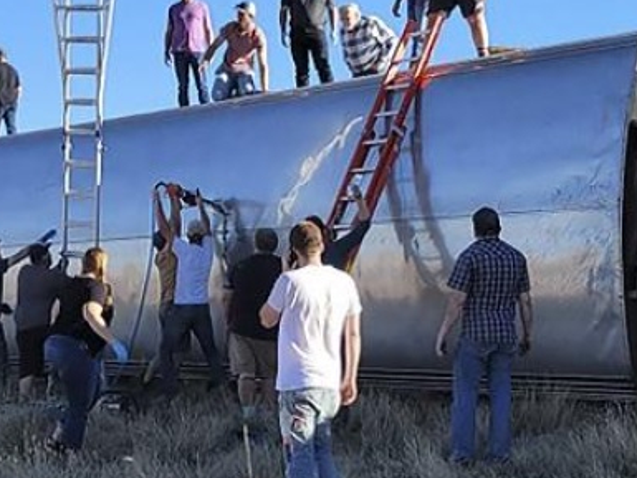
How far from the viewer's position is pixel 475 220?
25.6 feet

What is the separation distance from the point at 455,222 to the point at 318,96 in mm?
1844

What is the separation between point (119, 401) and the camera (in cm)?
1048

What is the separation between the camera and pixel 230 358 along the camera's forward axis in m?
9.53

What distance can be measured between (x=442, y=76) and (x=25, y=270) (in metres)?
3.82

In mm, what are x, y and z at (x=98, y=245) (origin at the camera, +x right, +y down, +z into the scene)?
(-1926, 58, 11520)

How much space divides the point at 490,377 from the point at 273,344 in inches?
79.7

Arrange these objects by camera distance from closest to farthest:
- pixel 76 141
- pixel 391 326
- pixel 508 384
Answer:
pixel 508 384, pixel 391 326, pixel 76 141

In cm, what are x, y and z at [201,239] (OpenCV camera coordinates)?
(-93, 0, 1041)

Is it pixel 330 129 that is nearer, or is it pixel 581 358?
pixel 581 358

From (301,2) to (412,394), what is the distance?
15.4 ft

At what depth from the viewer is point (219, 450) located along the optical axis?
28.0 ft

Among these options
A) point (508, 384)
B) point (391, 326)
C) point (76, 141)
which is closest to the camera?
point (508, 384)

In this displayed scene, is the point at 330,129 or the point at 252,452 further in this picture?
the point at 330,129

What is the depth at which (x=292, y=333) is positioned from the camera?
6.31m

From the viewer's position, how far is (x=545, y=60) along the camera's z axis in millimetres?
8781

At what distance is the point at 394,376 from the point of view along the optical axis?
936 cm

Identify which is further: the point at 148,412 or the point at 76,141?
the point at 76,141

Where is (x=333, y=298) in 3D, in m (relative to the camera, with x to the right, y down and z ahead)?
(0.07, 0.29, 6.38)

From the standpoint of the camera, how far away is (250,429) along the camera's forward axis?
894 cm

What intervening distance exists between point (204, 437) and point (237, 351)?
0.81 metres

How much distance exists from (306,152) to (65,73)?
289 centimetres

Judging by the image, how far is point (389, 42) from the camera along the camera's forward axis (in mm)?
11834
